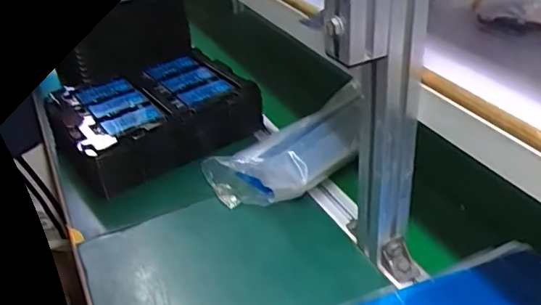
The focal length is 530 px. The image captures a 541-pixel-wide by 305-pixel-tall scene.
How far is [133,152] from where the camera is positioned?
2.417 feet

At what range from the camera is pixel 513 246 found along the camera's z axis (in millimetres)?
599

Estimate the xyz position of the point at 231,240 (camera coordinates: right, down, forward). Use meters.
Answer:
(-0.048, 0.107, 0.650)

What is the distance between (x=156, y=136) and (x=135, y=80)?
0.530 feet

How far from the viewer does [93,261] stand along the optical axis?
0.616 m

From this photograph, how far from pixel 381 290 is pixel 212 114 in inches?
14.57

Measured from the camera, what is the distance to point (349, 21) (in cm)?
42.1

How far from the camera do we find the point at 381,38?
0.448m

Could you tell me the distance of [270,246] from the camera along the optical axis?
64.0 centimetres

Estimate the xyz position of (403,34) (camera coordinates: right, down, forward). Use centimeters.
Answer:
(11.4, -10.1, 45.6)

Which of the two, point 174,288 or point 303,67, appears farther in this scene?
point 303,67

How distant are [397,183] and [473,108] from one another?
0.418ft

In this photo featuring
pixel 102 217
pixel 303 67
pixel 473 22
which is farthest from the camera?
pixel 303 67

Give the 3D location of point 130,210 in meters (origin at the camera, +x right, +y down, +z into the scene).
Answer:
(-0.190, 0.078, 0.721)

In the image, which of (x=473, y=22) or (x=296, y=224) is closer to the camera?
(x=473, y=22)

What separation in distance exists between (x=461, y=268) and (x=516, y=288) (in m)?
0.056

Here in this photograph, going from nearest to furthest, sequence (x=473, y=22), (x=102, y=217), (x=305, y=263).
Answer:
(x=473, y=22) < (x=305, y=263) < (x=102, y=217)

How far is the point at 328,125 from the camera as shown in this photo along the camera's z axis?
77.6 cm

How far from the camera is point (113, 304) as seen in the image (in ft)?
1.830

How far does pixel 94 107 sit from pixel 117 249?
0.865 feet

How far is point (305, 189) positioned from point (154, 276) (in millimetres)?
219

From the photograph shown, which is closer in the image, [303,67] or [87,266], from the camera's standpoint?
[87,266]

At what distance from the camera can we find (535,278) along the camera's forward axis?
56.1cm
